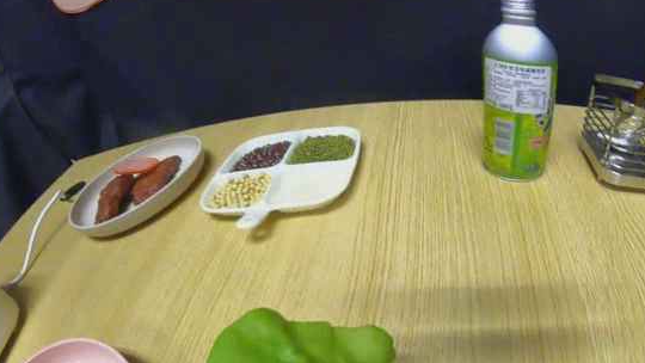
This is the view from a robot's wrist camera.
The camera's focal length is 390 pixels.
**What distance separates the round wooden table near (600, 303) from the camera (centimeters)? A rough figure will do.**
Estimated at 20 centimeters.

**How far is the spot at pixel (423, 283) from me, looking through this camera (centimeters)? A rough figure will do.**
25 centimeters or so.

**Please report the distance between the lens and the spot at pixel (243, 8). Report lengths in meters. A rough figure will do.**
0.63 meters, roughly.

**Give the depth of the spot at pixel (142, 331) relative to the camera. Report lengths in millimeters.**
273 millimeters, roughly.

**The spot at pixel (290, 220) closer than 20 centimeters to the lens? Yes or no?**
No.

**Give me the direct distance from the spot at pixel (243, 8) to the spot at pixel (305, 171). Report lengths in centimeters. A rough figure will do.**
roughly 44 centimeters

